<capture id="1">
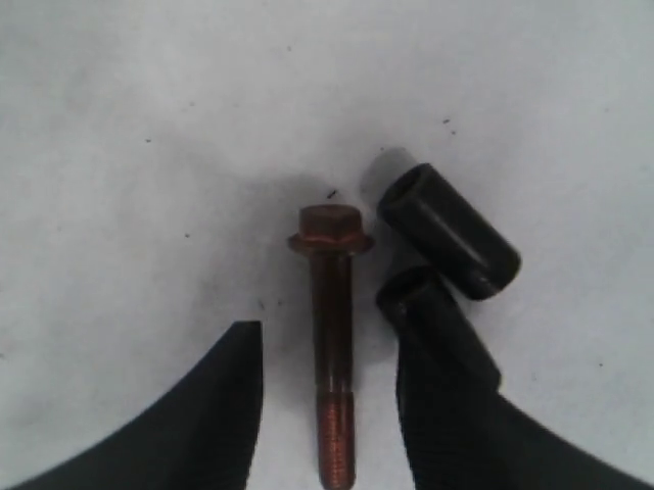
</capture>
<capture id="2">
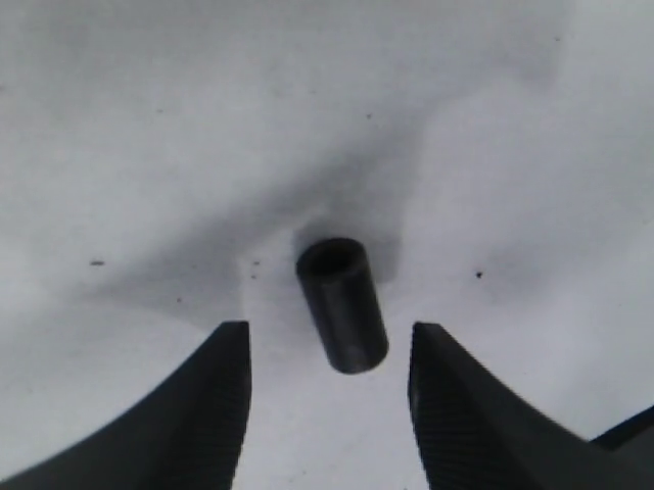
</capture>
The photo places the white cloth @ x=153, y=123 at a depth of 4.1 in.
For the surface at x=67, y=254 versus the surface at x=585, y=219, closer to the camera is the surface at x=67, y=254.
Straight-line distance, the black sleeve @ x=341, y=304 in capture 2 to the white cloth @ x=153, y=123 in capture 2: 2.4 in.
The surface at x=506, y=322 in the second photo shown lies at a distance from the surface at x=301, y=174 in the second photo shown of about 3.8 in.
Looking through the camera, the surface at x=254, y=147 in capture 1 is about 4.8 in away.
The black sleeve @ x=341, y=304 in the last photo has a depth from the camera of 5.0 in.
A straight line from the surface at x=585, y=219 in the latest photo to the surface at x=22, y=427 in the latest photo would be 6.8 in long.
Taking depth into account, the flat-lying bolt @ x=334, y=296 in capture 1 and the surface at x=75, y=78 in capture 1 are 3.0 in apart.
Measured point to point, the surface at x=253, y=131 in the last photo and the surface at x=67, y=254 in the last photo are 1.9 in apart.
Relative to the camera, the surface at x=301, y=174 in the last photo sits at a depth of 4.8 in.
